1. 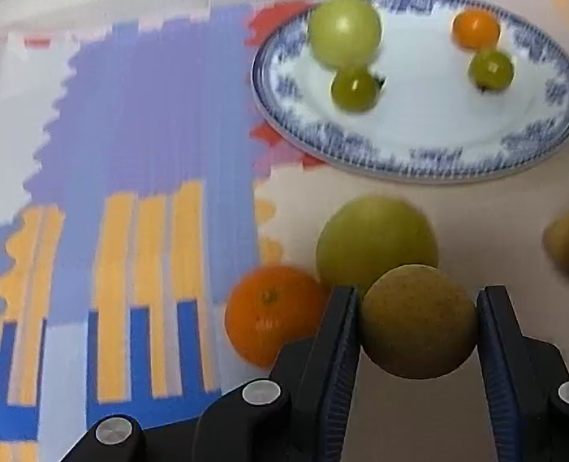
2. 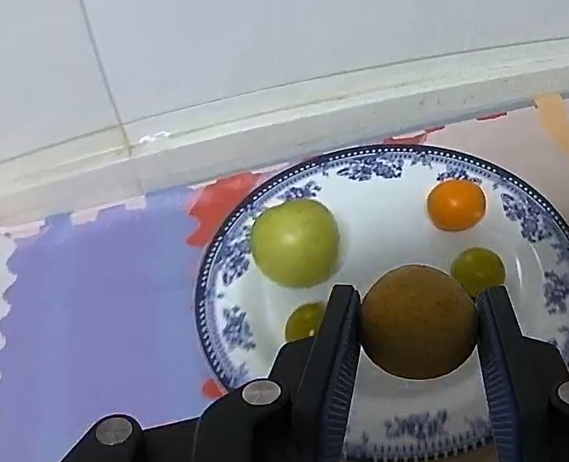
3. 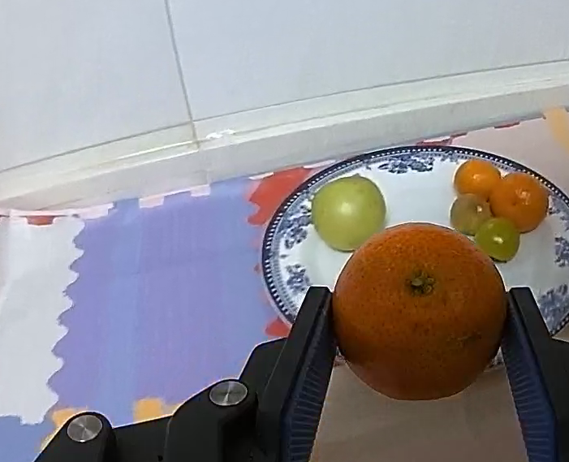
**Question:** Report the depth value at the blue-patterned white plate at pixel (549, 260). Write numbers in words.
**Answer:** twenty-eight centimetres

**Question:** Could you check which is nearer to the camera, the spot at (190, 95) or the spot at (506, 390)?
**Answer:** the spot at (506, 390)

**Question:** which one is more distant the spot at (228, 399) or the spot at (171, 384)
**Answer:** the spot at (171, 384)

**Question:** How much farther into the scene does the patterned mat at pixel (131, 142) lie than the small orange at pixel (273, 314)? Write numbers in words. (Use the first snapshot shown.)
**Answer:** twelve centimetres

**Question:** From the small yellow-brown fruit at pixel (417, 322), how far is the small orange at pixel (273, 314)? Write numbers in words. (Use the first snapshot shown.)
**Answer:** eight centimetres

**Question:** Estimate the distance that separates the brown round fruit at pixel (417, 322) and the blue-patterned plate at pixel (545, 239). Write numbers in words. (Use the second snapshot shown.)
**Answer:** twenty centimetres

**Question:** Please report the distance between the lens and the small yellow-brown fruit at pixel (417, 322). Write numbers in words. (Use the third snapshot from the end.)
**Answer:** eleven centimetres

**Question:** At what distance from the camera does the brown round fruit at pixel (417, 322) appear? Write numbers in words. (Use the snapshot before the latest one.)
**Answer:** eleven centimetres

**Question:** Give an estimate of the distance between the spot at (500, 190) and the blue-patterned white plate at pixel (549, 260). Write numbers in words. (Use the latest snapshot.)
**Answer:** six centimetres

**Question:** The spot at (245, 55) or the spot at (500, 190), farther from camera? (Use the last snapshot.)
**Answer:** the spot at (245, 55)

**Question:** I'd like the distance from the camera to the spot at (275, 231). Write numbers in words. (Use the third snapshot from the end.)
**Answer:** twenty-four centimetres

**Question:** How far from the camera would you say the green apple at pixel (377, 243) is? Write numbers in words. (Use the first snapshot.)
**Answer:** eighteen centimetres

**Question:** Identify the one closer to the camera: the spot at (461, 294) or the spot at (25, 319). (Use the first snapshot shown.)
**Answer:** the spot at (461, 294)

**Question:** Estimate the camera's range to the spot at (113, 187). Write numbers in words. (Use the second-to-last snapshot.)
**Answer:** thirty-five centimetres

